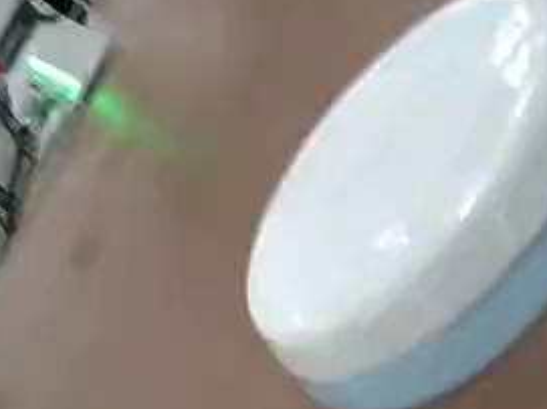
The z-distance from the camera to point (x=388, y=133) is thirty-one centimetres.
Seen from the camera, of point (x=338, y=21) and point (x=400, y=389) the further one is point (x=338, y=21).
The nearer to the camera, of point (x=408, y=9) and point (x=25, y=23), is point (x=408, y=9).
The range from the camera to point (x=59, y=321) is seventy-two centimetres.
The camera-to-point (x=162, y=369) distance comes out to forty-six centimetres.
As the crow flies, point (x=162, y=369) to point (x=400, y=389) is twenty-four centimetres.
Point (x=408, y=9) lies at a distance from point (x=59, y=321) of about forty-four centimetres.
